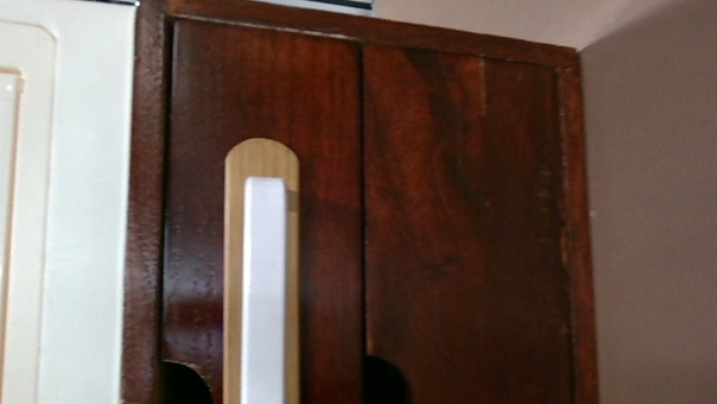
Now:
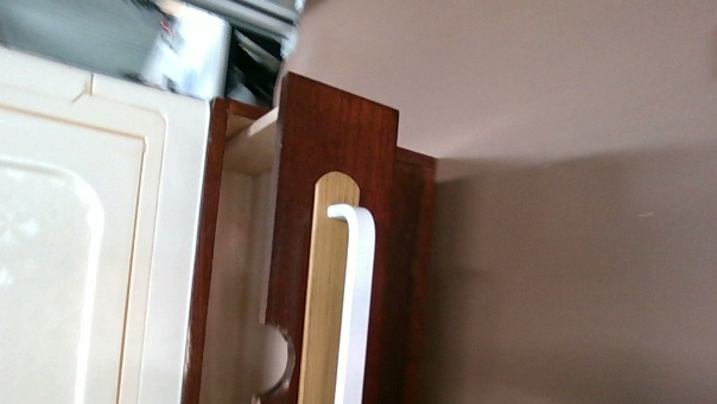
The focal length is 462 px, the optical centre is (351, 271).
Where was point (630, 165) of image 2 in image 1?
out of view
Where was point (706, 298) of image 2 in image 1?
out of view
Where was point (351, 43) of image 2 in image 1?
out of view
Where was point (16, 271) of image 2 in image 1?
out of view
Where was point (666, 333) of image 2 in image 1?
out of view
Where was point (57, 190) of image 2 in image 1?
out of view
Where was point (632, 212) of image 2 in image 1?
out of view
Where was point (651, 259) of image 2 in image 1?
out of view
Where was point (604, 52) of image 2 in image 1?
out of view
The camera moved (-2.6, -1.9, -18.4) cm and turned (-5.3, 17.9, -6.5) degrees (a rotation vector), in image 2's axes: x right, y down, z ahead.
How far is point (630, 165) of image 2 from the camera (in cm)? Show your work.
Match in image 1: out of view, so can't triangulate
Depth: about 26.7 cm
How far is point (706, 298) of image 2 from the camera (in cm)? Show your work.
Match in image 1: out of view, so can't triangulate
Depth: about 23.0 cm
